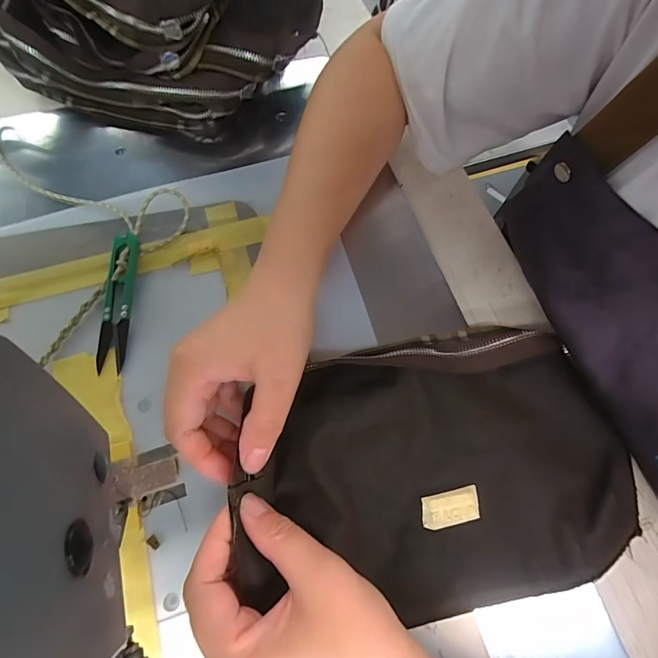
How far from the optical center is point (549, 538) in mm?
219

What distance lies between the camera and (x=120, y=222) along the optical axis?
0.980ft

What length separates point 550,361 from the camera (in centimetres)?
25.4

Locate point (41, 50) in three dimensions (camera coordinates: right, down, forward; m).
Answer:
(-0.258, -0.250, 0.327)

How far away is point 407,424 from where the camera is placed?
9.29 inches

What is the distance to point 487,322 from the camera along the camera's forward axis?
0.939 ft

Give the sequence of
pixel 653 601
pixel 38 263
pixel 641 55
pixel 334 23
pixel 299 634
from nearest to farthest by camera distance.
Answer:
1. pixel 299 634
2. pixel 641 55
3. pixel 653 601
4. pixel 38 263
5. pixel 334 23

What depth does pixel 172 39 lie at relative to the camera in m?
0.28

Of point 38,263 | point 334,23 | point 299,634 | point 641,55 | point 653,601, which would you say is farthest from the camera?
point 334,23

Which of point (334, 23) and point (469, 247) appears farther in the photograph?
point (334, 23)

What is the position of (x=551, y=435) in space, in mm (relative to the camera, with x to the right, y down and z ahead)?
(143, 68, 239)

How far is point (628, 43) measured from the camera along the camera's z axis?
0.19 meters

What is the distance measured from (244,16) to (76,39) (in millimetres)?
161

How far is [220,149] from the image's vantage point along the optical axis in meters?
0.36

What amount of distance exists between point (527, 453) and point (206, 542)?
7.71 inches

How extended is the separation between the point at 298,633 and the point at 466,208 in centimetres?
32.1

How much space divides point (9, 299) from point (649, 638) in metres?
0.47

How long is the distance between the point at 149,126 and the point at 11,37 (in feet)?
0.42

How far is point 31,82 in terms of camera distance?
34.9 centimetres

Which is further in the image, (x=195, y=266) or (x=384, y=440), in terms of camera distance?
(x=195, y=266)

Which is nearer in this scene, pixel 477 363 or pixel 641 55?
pixel 641 55

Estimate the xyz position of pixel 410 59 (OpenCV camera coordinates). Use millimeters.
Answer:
(56, -186, 254)

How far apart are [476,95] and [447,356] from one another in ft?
0.58
